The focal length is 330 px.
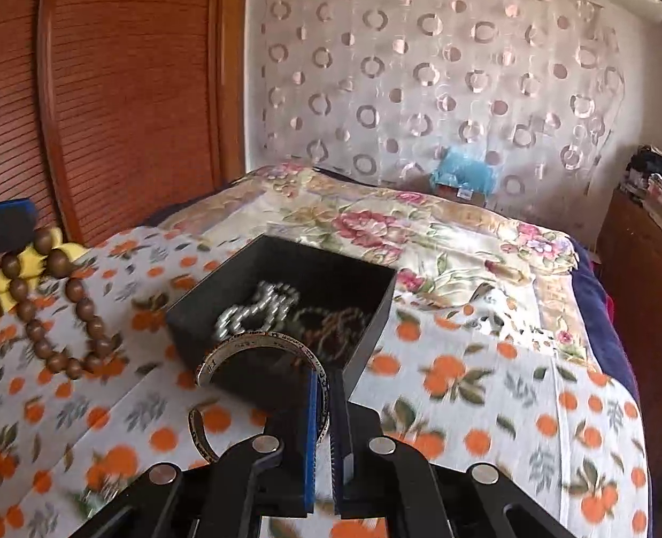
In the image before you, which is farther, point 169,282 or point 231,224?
point 231,224

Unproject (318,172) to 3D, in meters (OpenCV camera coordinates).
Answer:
(-0.052, -0.434, 1.436)

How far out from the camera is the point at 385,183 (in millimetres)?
2051

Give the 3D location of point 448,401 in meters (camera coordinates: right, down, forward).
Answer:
(0.087, 0.095, 0.217)

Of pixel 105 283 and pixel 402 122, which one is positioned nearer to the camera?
pixel 105 283

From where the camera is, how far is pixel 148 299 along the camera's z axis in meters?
0.30

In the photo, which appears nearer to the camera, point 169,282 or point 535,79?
point 169,282

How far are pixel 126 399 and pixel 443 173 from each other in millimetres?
1948

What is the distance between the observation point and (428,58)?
5.112ft

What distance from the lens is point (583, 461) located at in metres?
0.16

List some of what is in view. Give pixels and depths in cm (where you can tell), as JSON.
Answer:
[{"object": "orange-print cloth", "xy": [485, 420], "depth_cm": 20.2}, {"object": "silver bead strand", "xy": [255, 310]}, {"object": "silver cuff bangle", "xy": [261, 341]}, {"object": "black box", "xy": [362, 334]}]

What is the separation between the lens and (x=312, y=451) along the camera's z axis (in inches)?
2.99

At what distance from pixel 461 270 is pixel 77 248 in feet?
3.28

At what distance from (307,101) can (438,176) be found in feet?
3.13

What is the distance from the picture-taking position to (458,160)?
1.80 metres

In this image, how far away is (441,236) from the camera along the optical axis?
42.18 inches

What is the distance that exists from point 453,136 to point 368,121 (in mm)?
522

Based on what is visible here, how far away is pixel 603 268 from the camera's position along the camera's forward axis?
1460 mm
